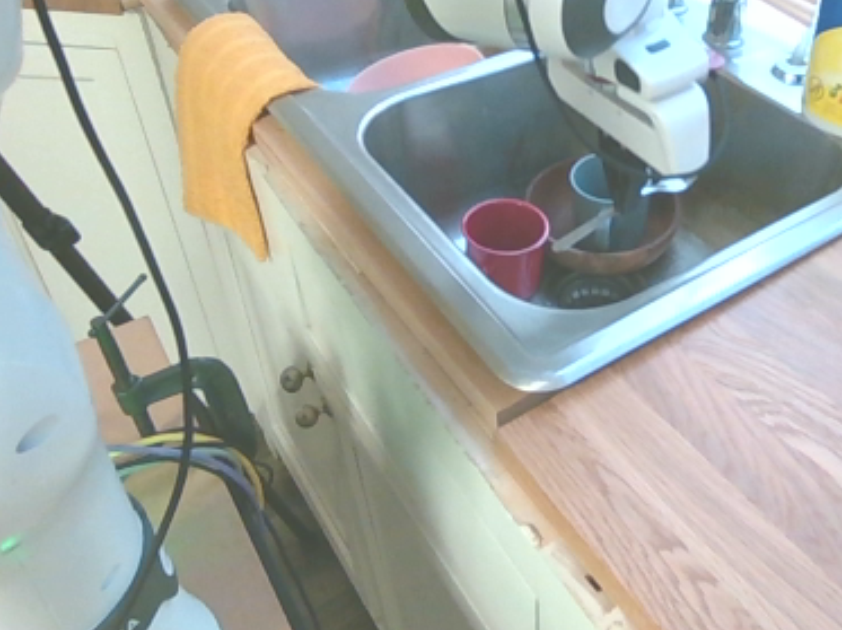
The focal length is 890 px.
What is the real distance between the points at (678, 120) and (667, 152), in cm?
2.8
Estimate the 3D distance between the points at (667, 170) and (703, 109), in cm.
5.8
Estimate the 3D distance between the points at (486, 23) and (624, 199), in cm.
27.5
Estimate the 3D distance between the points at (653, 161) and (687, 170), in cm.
3.2
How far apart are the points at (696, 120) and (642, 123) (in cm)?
4.9
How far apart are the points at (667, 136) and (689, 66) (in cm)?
5.8
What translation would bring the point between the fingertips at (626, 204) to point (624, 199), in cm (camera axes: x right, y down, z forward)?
-0.4, -0.5, -2.1
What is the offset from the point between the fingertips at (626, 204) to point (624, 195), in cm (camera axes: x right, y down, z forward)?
-0.4, -0.9, -2.6
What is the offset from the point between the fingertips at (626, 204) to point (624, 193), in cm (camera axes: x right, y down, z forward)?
-0.5, -1.1, -2.9
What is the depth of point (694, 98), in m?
0.713
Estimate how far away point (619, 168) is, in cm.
82.5
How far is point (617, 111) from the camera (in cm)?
77.1
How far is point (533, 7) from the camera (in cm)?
60.7
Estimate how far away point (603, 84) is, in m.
0.753
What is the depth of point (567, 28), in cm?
60.4
